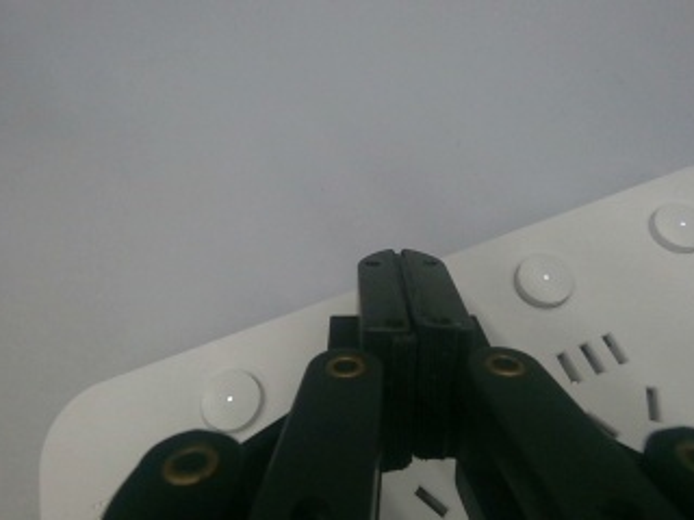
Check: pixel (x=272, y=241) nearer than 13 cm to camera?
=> No.
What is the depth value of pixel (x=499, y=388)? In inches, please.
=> ~2.6 in.
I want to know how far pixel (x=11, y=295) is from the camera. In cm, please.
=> ~16.6 cm.
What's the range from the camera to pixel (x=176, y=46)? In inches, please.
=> ~8.9 in.
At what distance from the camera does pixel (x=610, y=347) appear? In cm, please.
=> ~11.4 cm.
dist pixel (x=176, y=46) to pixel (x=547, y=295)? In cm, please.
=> ~20.4 cm.
